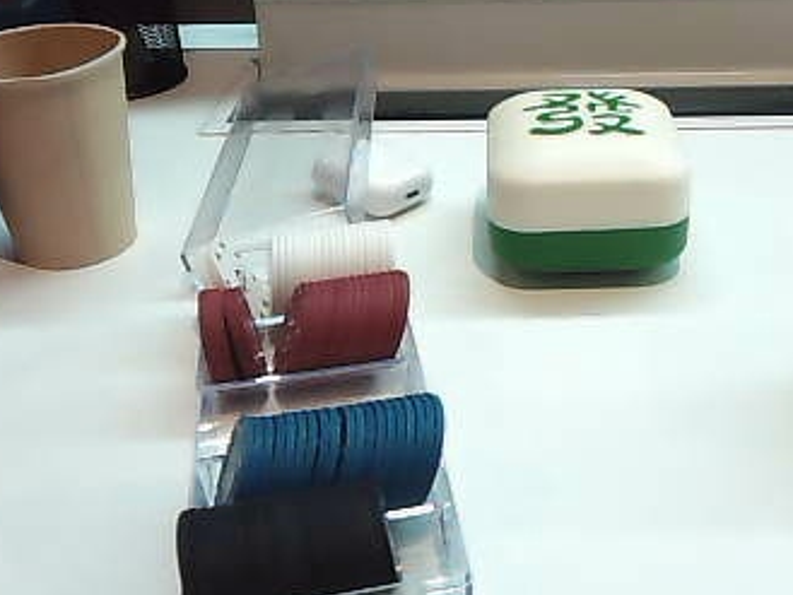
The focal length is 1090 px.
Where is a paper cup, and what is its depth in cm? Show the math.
Location: (42, 143)
Opposite edges: (30, 27), (48, 267)
Apparent size = sqrt((48 - 30)^2 + (267 - 27)^2) = 241 px
Physical size: about 10.9 cm
Distance from the camera = focal length * physical size / apparent size = 1090 * 10.9 / 241 = 49.3 cm
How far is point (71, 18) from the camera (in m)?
0.62
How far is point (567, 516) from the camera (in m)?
0.34
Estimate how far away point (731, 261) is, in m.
0.49
